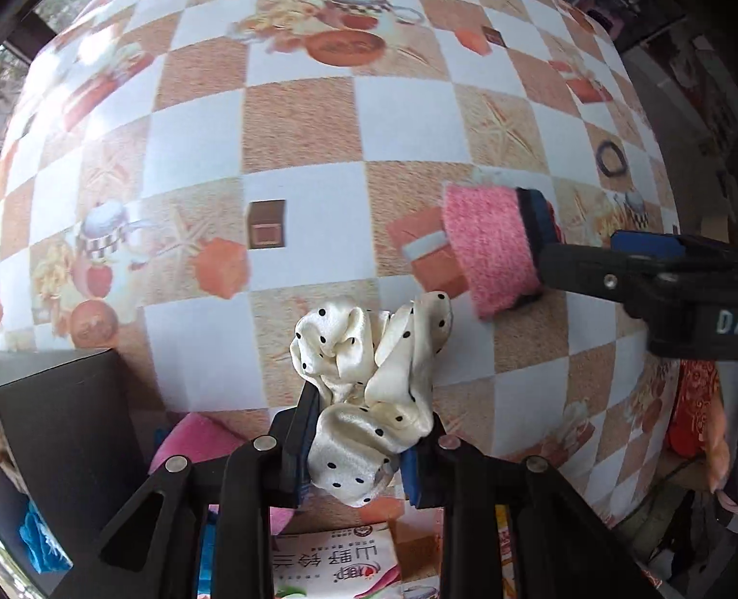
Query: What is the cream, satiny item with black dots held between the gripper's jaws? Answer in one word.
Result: Scrunchie
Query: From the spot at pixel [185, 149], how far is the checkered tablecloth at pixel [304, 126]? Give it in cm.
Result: 7.0
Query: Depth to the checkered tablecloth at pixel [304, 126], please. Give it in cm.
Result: 14.1
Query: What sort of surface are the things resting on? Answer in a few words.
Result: A table with a checkered cloth
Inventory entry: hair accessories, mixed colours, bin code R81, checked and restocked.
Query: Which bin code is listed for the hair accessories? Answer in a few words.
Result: R81
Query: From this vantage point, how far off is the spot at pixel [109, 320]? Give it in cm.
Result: 12.6
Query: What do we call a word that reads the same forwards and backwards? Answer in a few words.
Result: A palindrome
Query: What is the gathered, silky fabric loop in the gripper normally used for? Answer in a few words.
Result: Tying back hair
